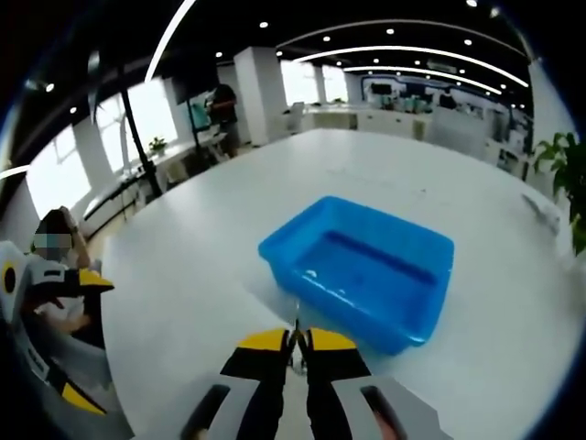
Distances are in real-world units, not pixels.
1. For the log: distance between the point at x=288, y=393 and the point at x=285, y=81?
approximately 508.6 centimetres
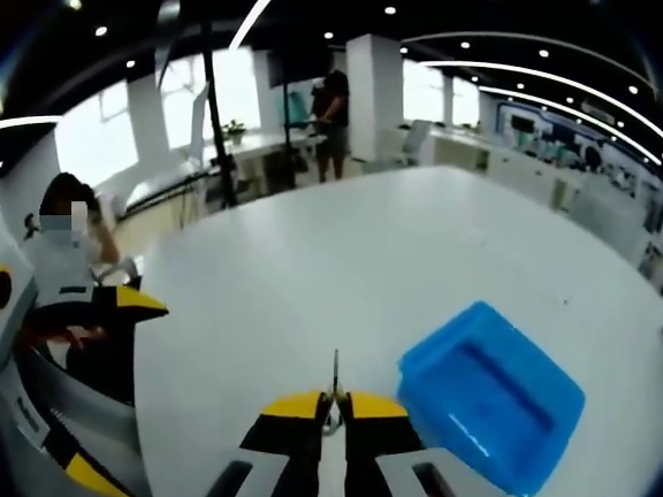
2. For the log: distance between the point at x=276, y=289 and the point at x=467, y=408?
approximately 28.1 centimetres
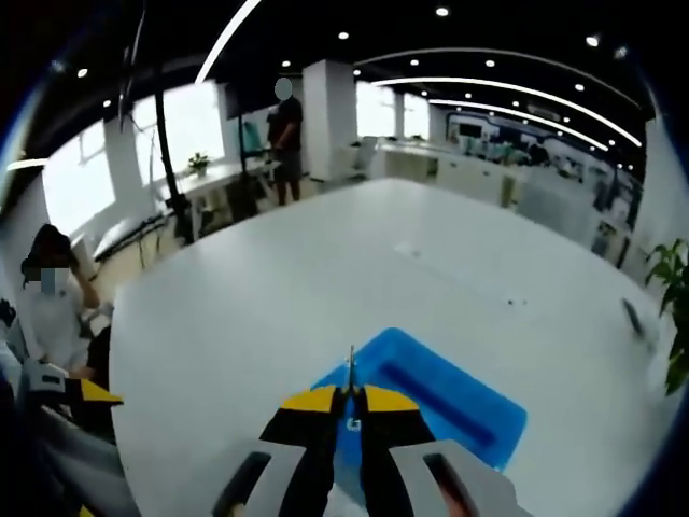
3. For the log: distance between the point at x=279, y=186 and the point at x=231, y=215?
approximately 71.1 centimetres
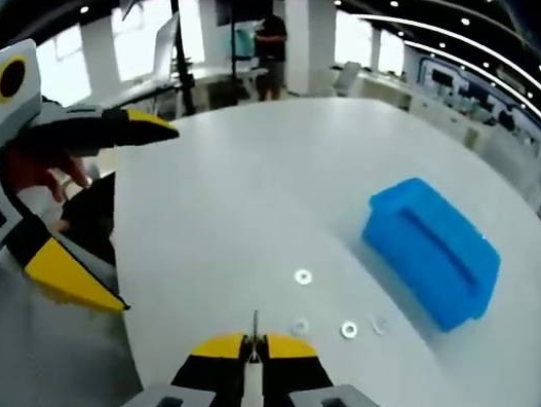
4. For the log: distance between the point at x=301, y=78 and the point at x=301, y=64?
approximately 28.3 centimetres
